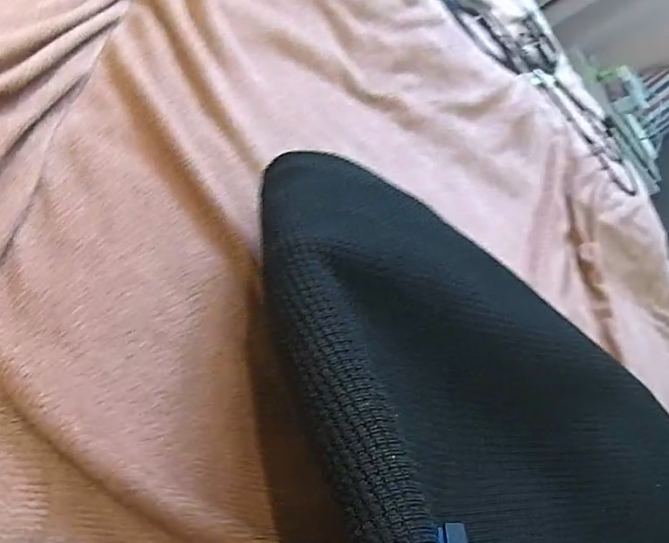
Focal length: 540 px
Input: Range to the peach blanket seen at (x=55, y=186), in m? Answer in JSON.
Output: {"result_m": 0.141}
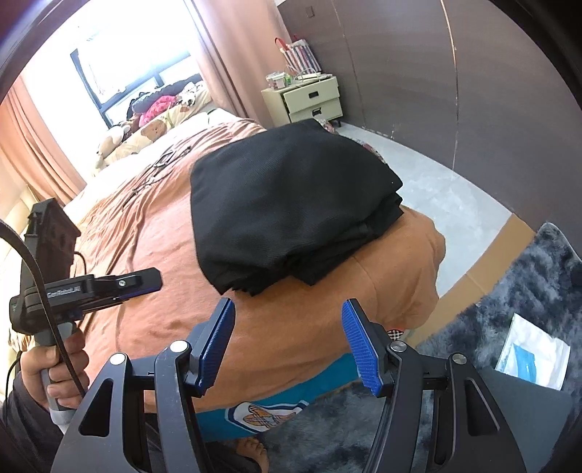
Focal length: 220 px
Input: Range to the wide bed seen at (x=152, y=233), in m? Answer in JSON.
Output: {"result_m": 0.403}
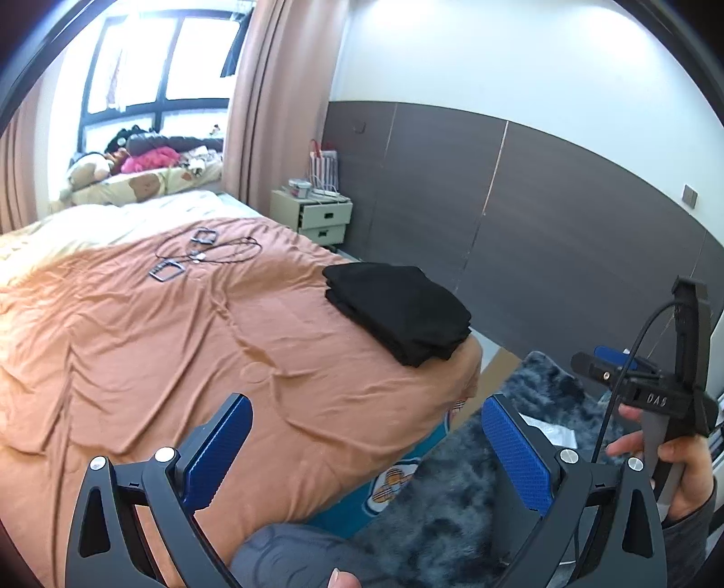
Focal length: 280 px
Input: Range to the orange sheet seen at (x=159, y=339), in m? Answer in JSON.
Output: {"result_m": 0.445}
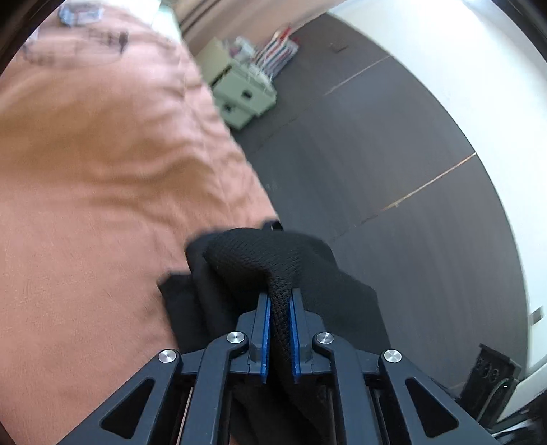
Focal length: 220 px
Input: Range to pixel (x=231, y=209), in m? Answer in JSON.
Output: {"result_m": 0.263}
